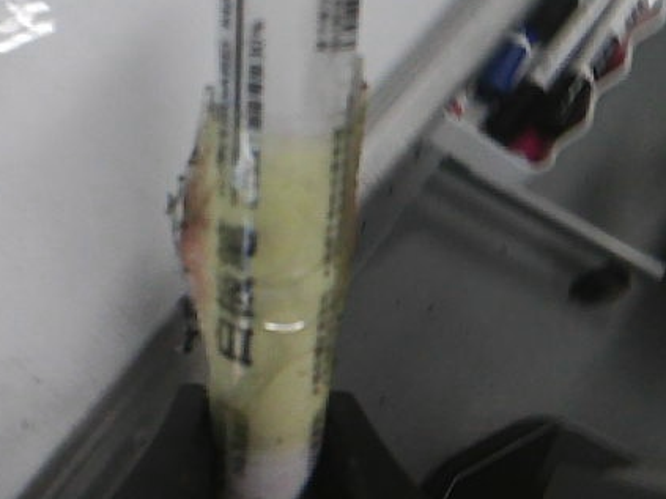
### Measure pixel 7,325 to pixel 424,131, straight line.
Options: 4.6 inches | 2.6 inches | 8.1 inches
4.6 inches

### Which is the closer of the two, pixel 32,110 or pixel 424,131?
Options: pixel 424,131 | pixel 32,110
pixel 32,110

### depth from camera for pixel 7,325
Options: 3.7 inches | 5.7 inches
5.7 inches

